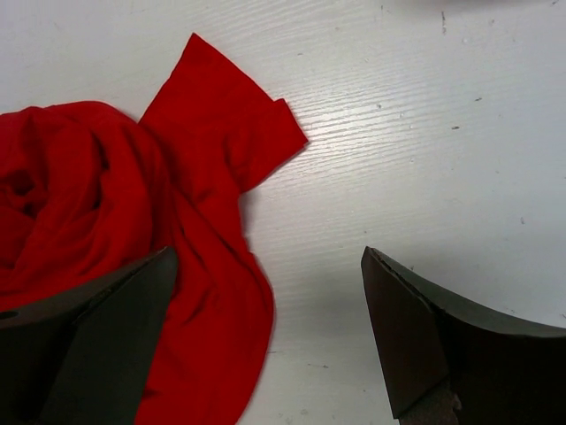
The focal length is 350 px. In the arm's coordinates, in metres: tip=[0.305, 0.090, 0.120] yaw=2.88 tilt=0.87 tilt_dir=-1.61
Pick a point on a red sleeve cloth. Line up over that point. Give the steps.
Red sleeve cloth: at (101, 188)
Going straight down, the gripper lands at: (312, 233)
Offset right in the image ~ -0.144 m
Offset up in the image ~ 0.033 m
Image right, in the arm's axes = (cos(yaw), sin(yaw)) = (cos(2.88), sin(2.88)) = (-0.966, 0.259)
Image up, in the arm's axes = (-sin(yaw), cos(yaw)) = (-0.259, -0.966)
Move = offset right * image right + offset up * image up = -0.144 * (-0.966, 0.259) + 0.033 * (-0.259, -0.966) = (0.131, -0.069) m
Goal = tip + move = (0.305, 0.090) + (0.131, -0.069) = (0.436, 0.021) m
Distance to move = sqrt(0.131**2 + (-0.069)**2) = 0.148 m
Lined up to begin with (within 0.02 m)? 0.148 >= 0.02, so no
